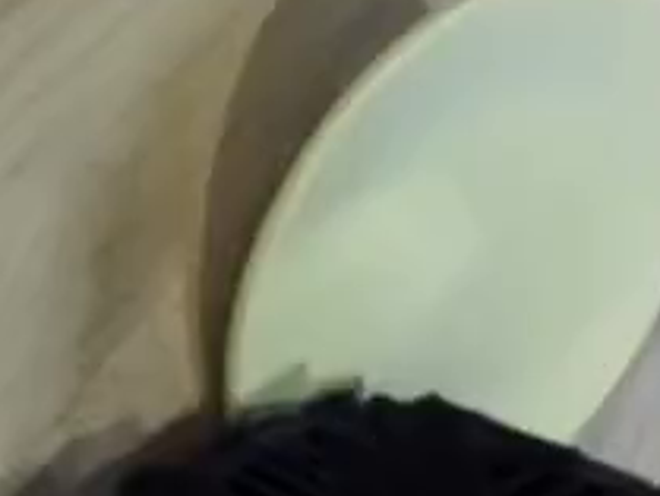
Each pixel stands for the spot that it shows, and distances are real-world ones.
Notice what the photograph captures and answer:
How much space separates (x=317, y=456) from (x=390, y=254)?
41 mm

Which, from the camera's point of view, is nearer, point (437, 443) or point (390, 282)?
point (437, 443)

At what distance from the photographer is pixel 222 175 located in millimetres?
176

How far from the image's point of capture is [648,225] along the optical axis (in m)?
0.224

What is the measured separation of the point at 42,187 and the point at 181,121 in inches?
1.28

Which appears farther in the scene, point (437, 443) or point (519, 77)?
point (519, 77)

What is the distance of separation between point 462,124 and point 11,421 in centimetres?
9.2

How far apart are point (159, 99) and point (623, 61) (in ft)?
0.275

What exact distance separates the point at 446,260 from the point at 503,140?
0.022 metres

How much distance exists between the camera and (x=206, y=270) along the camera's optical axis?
0.568ft

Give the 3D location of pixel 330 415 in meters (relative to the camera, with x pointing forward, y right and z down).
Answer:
(0.179, 0.000, 0.026)

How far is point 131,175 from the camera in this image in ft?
0.532

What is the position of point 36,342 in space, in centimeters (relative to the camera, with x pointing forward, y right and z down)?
(14.6, -3.8, 1.2)

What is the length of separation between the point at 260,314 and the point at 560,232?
0.194 feet

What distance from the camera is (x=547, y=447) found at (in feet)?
0.586

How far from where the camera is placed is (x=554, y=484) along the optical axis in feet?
0.566

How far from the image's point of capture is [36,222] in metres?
0.145

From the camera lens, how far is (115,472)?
0.542 ft

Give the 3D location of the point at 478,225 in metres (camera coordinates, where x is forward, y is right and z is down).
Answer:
(0.207, 0.024, -0.003)

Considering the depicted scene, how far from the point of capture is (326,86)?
213mm
